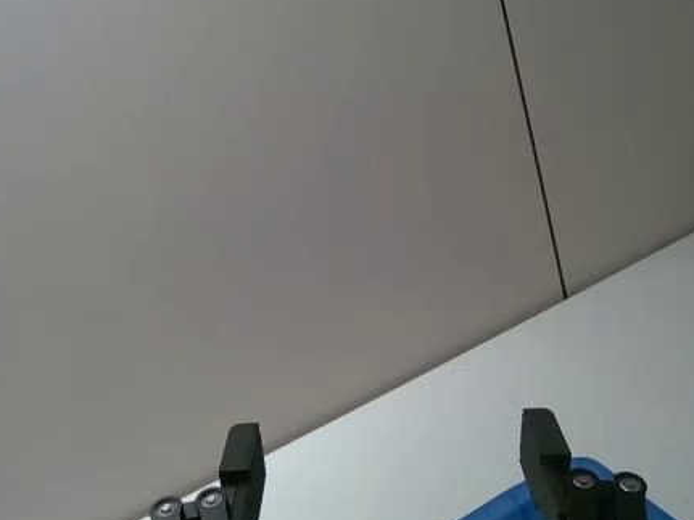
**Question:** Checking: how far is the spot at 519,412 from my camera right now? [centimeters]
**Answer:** 53.7cm

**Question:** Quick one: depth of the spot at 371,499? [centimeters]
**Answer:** 49.6cm

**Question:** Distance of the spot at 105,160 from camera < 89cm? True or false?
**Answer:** true

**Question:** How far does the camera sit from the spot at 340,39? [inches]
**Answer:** 21.0in

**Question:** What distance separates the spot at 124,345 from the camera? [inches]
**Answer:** 20.7in

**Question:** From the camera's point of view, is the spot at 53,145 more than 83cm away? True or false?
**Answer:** false

